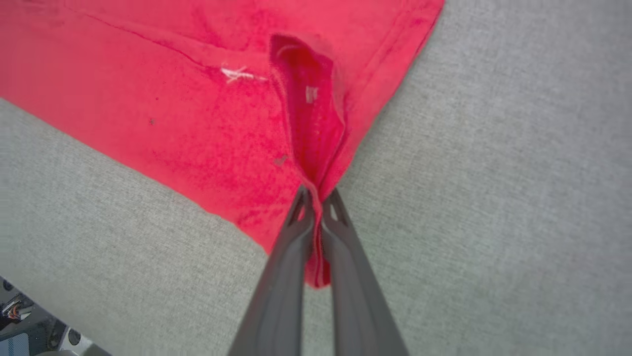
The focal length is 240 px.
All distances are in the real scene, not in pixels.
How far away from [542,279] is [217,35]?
22.1 cm

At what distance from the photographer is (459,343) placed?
4.73 inches

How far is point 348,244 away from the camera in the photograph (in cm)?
7.3

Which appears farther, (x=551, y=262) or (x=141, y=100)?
(x=141, y=100)

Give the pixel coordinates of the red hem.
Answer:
(316, 163)

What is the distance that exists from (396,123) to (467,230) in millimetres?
66

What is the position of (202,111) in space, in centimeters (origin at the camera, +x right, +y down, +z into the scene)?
(-6.4, -3.6, 13.6)

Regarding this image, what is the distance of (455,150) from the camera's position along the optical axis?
12.6 cm

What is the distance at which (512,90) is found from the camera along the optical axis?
12.7cm

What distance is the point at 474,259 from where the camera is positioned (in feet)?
0.397

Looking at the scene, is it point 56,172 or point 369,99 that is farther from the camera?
point 56,172

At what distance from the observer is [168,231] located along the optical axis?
137 millimetres

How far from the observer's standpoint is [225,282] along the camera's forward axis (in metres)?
0.133

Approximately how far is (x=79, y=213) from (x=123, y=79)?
3.47 inches

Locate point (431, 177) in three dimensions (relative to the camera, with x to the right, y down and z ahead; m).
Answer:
(0.061, 0.002, 0.125)

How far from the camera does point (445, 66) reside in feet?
0.426

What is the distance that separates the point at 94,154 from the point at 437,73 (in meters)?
0.208
